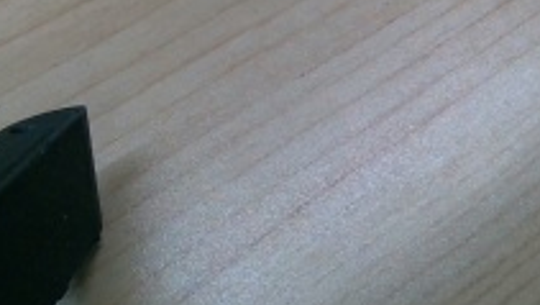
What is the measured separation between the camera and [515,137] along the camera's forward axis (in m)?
0.140

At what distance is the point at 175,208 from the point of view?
0.138 metres

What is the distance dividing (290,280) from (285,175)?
0.025 metres

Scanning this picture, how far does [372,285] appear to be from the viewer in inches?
5.10

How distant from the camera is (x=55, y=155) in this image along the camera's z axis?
0.087 m

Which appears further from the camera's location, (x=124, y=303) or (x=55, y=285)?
(x=124, y=303)

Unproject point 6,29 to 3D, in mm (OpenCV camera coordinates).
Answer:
(-74, -35, 158)

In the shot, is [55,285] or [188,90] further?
[188,90]

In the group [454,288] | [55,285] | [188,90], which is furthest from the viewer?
[188,90]

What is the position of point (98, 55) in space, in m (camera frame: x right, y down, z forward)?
(-0.047, -0.027, 0.154)

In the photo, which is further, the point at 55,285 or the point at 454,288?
the point at 454,288

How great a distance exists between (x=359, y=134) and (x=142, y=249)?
6.0 cm

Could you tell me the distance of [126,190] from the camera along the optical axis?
14.0 centimetres

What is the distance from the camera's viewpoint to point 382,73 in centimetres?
14.9

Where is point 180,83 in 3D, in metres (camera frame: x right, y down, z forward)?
(-0.024, -0.019, 0.150)

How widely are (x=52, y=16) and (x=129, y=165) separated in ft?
0.173

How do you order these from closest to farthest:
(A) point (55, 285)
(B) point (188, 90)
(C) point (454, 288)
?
(A) point (55, 285) → (C) point (454, 288) → (B) point (188, 90)

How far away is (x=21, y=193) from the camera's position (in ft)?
0.257

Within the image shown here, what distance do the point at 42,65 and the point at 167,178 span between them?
49 mm

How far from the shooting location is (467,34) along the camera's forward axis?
0.152 m

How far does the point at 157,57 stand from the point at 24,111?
37mm

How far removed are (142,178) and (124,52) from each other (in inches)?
1.46

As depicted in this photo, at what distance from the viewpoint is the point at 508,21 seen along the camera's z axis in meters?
0.152
